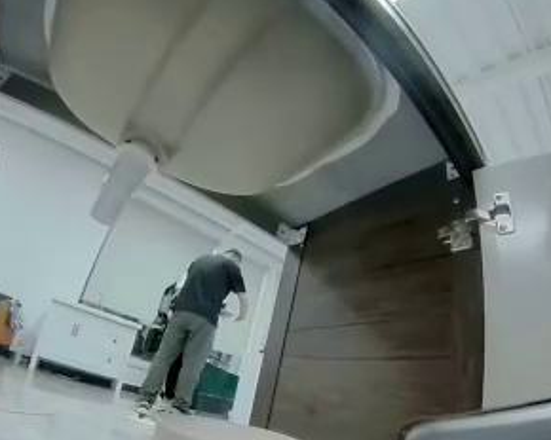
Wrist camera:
Which one is less deep in the scene, pixel (519,245) or pixel (289,131)?
=> Pixel (519,245) is nearer the lens.
What distance is there between pixel (266,251) and pixel (519,245)? [feet]
=> Around 15ft, point to point.
How far is pixel (67,260) from me, looking through this camera? [feet]
=> Estimated at 10ft.
In terms of depth, which comes first from the camera: pixel (523,148) or pixel (266,251)?
=> The closer one is pixel (523,148).
